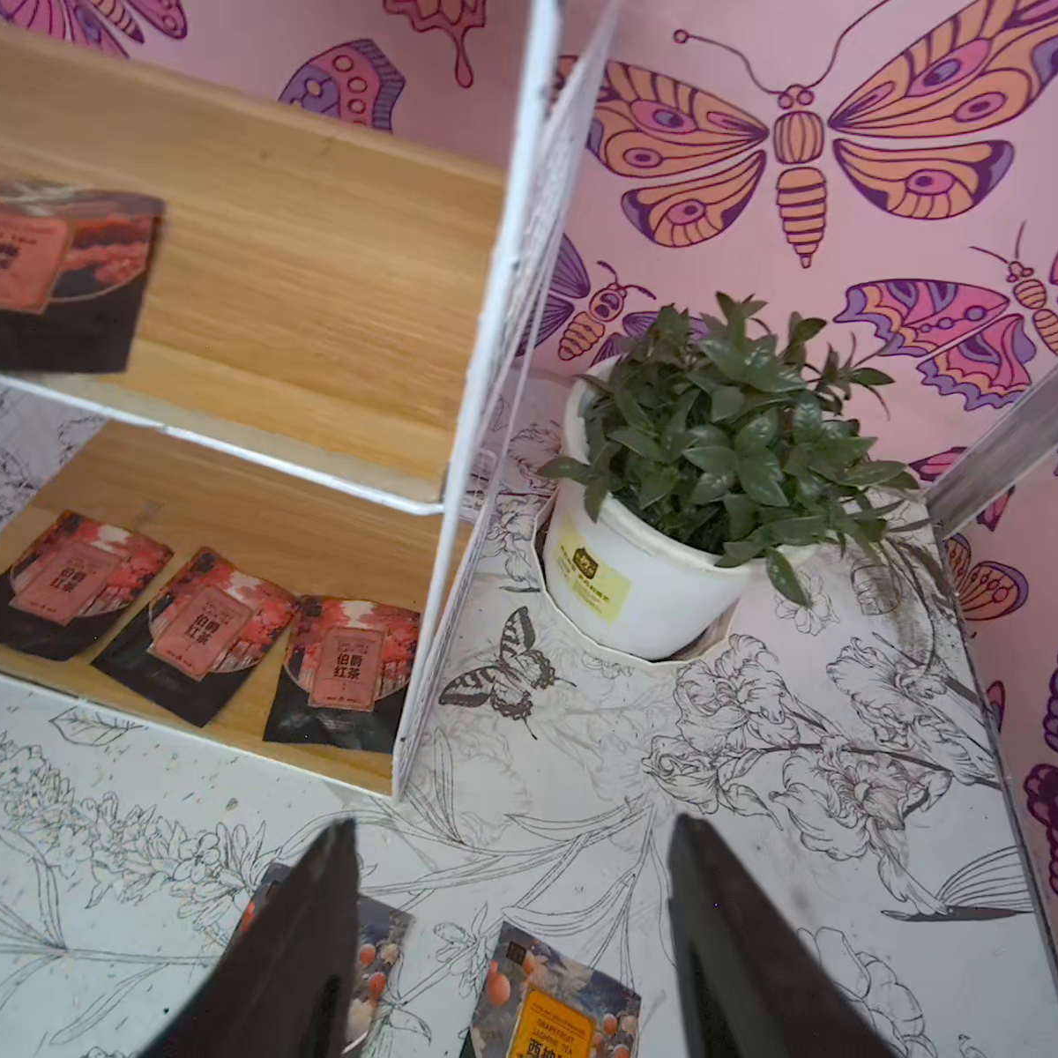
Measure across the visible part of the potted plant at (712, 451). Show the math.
True size ≈ 14.0 cm
Edge pixels: (676, 309), (746, 586)
Size in pixels = √((746 − 676)² + (586 − 309)²) = 286 px
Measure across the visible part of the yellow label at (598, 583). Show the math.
True size ≈ 5.7 cm
Edge pixels: (558, 541), (621, 607)
Size in pixels = √((621 − 558)² + (607 − 541)²) = 91 px
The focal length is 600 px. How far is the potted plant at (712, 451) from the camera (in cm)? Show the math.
Distance from the camera = focal length × true size / size in pixels = 600 × 14.0 / 286 = 29.4 cm
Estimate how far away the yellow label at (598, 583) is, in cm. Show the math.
Distance from the camera = focal length × true size / size in pixels = 600 × 5.7 / 91 = 37.6 cm
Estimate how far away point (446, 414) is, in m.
0.17
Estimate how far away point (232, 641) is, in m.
0.37
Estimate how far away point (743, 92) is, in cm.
43.5
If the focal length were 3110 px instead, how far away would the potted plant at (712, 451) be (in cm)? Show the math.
Distance from the camera = focal length × true size / size in pixels = 3110 × 14.0 / 286 = 152.2 cm
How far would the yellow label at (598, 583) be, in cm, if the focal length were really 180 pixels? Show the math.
Distance from the camera = focal length × true size / size in pixels = 180 × 5.7 / 91 = 11.3 cm
